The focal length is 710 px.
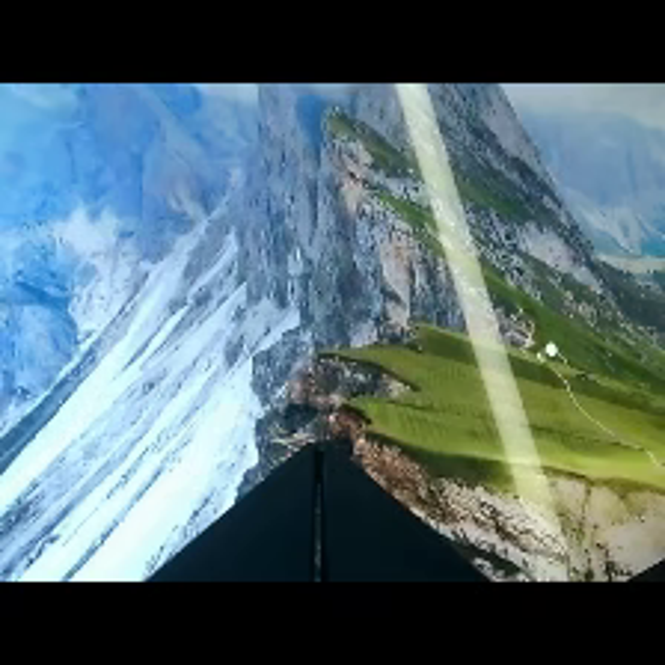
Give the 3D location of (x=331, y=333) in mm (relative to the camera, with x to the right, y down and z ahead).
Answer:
(16, -8, 542)

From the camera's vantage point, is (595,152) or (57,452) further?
(595,152)

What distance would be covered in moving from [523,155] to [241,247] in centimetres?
32.0

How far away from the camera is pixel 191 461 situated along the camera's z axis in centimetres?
48.1

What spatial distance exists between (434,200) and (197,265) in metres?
0.228

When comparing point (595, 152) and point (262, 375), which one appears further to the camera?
point (595, 152)

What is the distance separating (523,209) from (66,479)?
1.531ft

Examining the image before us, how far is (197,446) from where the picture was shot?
19.11 inches

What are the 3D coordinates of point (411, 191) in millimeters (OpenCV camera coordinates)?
(87, -132, 616)

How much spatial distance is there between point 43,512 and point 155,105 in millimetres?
306

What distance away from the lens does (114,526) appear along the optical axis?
0.452 metres

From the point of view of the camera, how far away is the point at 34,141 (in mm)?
494

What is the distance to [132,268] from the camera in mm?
502

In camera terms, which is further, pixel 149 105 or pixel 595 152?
pixel 595 152

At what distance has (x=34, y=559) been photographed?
42.9 centimetres

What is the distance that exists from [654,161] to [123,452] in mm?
646

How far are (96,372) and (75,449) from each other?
0.052 meters

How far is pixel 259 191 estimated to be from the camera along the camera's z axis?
56.0 cm

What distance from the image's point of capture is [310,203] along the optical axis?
0.576m

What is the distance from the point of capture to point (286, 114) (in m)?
0.587

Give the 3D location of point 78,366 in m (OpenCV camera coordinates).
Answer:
(-0.152, 0.015, 0.469)
